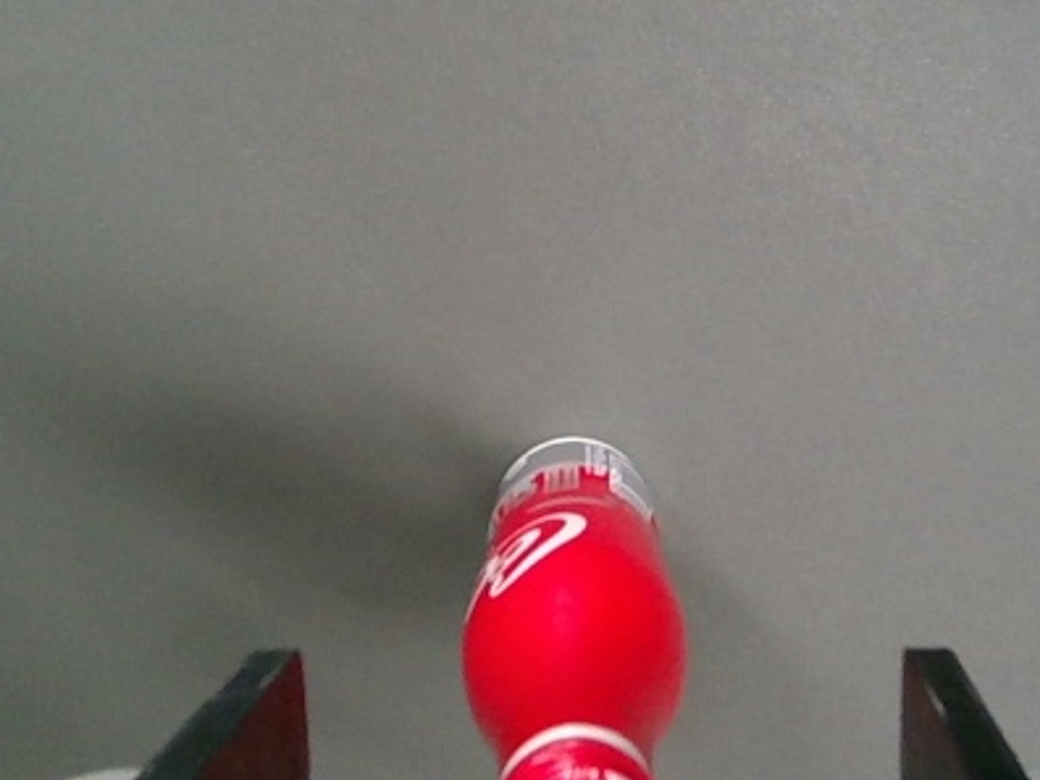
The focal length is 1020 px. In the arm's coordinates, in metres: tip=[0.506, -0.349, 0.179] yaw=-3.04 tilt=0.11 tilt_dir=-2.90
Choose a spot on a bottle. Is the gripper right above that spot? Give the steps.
Bottle: at (571, 636)
Where the gripper would land: (577, 523)
Error right in the picture: about -0.002 m
Error up in the picture: about -0.013 m
Picture right, in the arm's axes = (cos(yaw), sin(yaw)) = (cos(-3.04), sin(-3.04)) = (-0.995, -0.101)
Picture up, in the arm's axes = (-sin(yaw), cos(yaw)) = (0.101, -0.995)
Move = error right * picture right + error up * picture up = -0.002 * (-0.995, -0.101) + (-0.013) * (0.101, -0.995) = (0.001, 0.013) m
Target = tip + move = (0.506, -0.349) + (0.001, 0.013) = (0.507, -0.336) m
Length of the move = sqrt(0.001^2 + 0.013^2) = 0.013 m
Lined up (within 0.02 m)? 0.013 < 0.02, so yes
